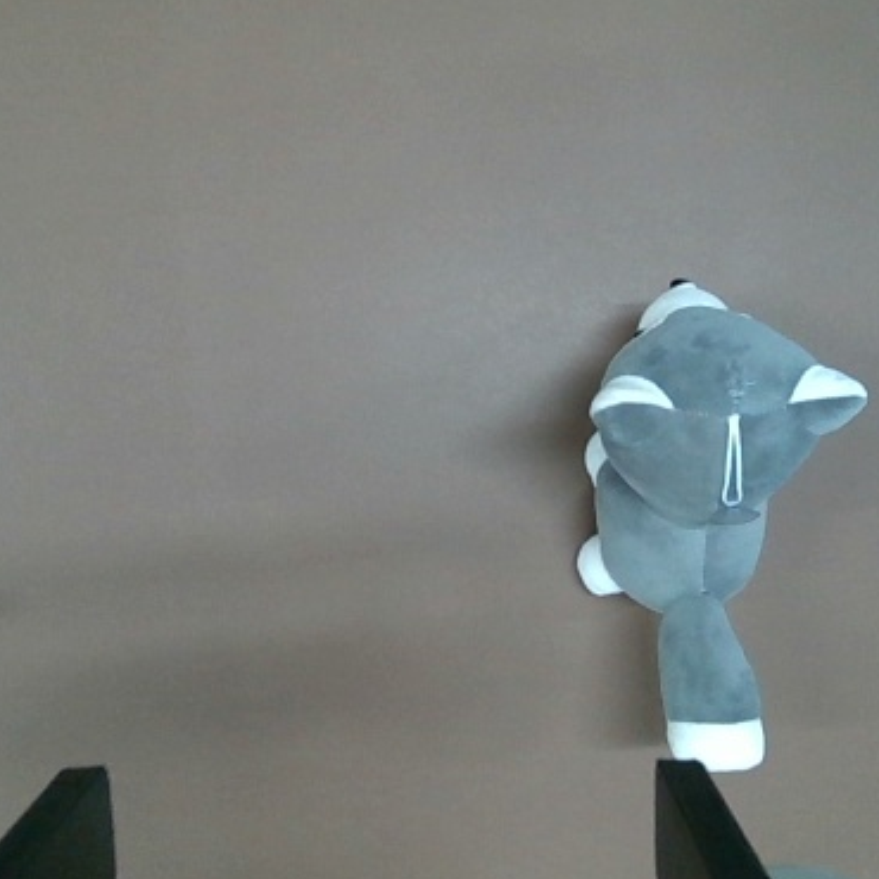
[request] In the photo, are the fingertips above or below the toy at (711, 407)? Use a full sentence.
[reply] In the photo, the fingertips are below the toy at (711, 407).
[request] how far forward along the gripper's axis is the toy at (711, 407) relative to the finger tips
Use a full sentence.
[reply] Looking down the gripper's axis, the fingertips are behind the toy at (711, 407) by 11.7 inches.
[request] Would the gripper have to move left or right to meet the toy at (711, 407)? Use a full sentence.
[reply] Relative to the gripper, the toy at (711, 407) is on the right.
